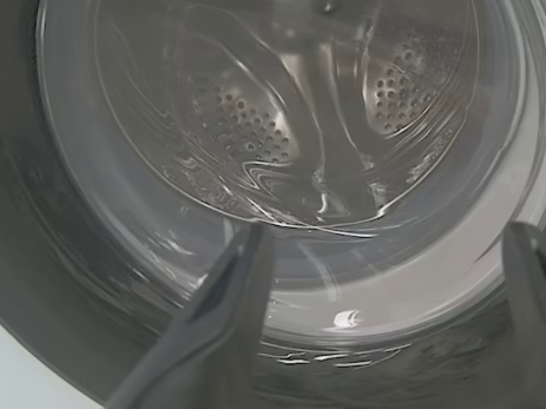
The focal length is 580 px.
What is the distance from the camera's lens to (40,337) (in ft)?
1.387

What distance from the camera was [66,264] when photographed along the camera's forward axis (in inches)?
15.86

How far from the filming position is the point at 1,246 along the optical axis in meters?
0.392

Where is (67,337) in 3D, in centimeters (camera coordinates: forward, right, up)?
(42.2, -13.2, -8.7)

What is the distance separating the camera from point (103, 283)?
1.346 feet

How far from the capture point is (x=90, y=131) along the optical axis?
0.388 metres

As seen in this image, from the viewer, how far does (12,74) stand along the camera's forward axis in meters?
0.349

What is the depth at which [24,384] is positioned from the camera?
1.594 ft

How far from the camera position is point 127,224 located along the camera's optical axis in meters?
0.413

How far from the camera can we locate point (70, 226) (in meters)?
0.399

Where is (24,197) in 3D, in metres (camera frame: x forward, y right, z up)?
(0.383, -0.147, 0.005)
